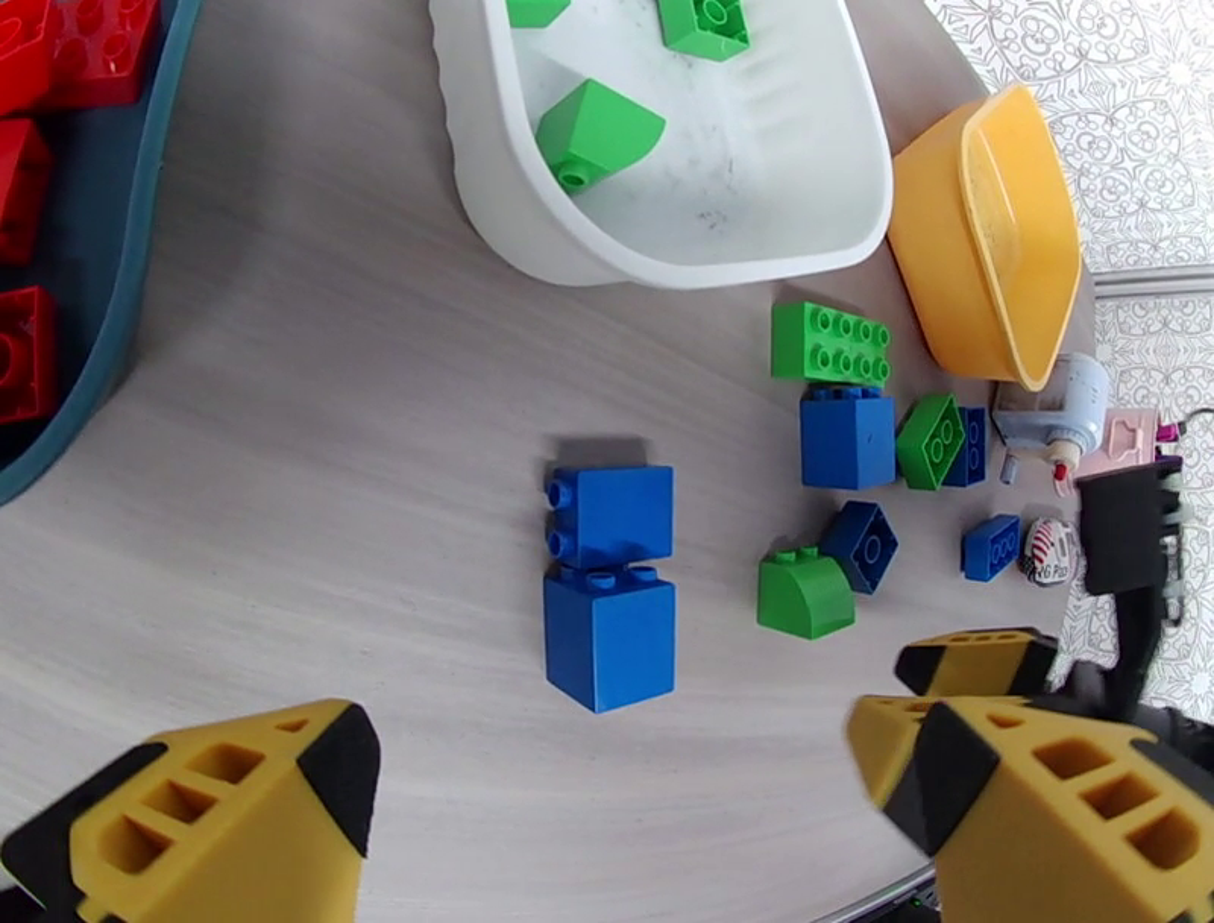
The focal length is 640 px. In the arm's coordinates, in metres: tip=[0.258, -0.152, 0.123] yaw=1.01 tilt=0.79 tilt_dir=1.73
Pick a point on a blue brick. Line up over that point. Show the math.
Blue brick: pixel (609, 620)
Going straight down, the gripper lands at: (403, 609)
Offset right in the image ~ 0.054 m
Offset up in the image ~ -0.003 m
Image right, in the arm's axes = (cos(yaw), sin(yaw)) = (cos(1.01), sin(1.01)) = (0.532, 0.847)
Image up, in the arm's axes = (-sin(yaw), cos(yaw)) = (-0.847, 0.532)
Move = offset right * image right + offset up * image up = 0.054 * (0.532, 0.847) + (-0.003) * (-0.847, 0.532) = (0.031, 0.044) m
Goal = tip + move = (0.258, -0.152) + (0.031, 0.044) = (0.289, -0.108) m
Distance to move = sqrt(0.031**2 + 0.044**2) = 0.054 m
Lined up before the move (within 0.02 m)? 0.054 >= 0.02, so no
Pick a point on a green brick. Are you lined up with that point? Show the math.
Green brick: pixel (806, 600)
Going straight down, the gripper lands at: (403, 609)
Offset right in the image ~ 0.154 m
Offset up in the image ~ -0.013 m
Image right, in the arm's axes = (cos(yaw), sin(yaw)) = (cos(1.01), sin(1.01)) = (0.532, 0.847)
Image up, in the arm's axes = (-sin(yaw), cos(yaw)) = (-0.847, 0.532)
Move = offset right * image right + offset up * image up = 0.154 * (0.532, 0.847) + (-0.013) * (-0.847, 0.532) = (0.093, 0.124) m
Goal = tip + move = (0.258, -0.152) + (0.093, 0.124) = (0.351, -0.028) m
Distance to move = sqrt(0.093**2 + 0.124**2) = 0.155 m
Lined up (within 0.02 m)? 0.155 >= 0.02, so no
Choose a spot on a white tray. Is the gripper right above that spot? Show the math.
White tray: pixel (765, 181)
Going straight down, the gripper lands at: (403, 609)
Offset right in the image ~ 0.144 m
Offset up in the image ~ 0.165 m
Image right, in the arm's axes = (cos(yaw), sin(yaw)) = (cos(1.01), sin(1.01)) = (0.532, 0.847)
Image up, in the arm's axes = (-sin(yaw), cos(yaw)) = (-0.847, 0.532)
Move = offset right * image right + offset up * image up = 0.144 * (0.532, 0.847) + 0.165 * (-0.847, 0.532) = (-0.063, 0.210) m
Goal = tip + move = (0.258, -0.152) + (-0.063, 0.210) = (0.195, 0.058) m
Distance to move = sqrt((-0.063)**2 + 0.210**2) = 0.219 m
Lined up (within 0.02 m)? 0.219 >= 0.02, so no
